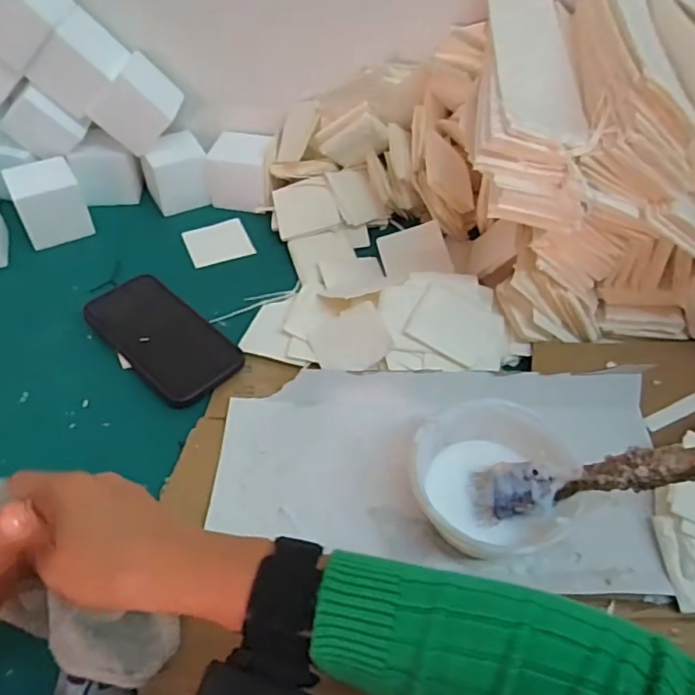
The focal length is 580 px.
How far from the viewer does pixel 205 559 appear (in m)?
0.287

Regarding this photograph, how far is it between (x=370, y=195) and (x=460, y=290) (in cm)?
19.4

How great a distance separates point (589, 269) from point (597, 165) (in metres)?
0.106

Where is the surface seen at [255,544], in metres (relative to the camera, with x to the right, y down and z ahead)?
(-0.047, 0.099, 0.291)

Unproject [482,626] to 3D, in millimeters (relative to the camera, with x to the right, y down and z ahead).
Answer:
(60, 124, 258)

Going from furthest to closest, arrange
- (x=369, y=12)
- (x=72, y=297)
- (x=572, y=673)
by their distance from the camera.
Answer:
(x=369, y=12)
(x=72, y=297)
(x=572, y=673)

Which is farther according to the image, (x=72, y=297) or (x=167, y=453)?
(x=72, y=297)

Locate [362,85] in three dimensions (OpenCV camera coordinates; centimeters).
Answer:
(1.6, -26.8, 59.1)

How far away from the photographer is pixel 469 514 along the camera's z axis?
40.7cm

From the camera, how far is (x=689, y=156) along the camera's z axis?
42.8 centimetres

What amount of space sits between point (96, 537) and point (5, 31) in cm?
51.7

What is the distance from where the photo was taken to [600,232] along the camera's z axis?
470mm

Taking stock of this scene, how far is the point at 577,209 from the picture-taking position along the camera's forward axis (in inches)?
17.08

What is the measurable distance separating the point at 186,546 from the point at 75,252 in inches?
18.14

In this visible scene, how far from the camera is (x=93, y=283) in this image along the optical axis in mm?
608

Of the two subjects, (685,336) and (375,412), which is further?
(685,336)

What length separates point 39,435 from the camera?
1.573 feet

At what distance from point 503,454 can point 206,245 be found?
40.7 centimetres

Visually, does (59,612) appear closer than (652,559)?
Yes

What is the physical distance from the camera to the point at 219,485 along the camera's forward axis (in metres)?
0.441

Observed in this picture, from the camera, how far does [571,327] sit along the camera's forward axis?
53.6 cm

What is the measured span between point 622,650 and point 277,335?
376 millimetres

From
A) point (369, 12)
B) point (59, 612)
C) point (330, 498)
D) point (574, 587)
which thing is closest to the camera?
point (59, 612)
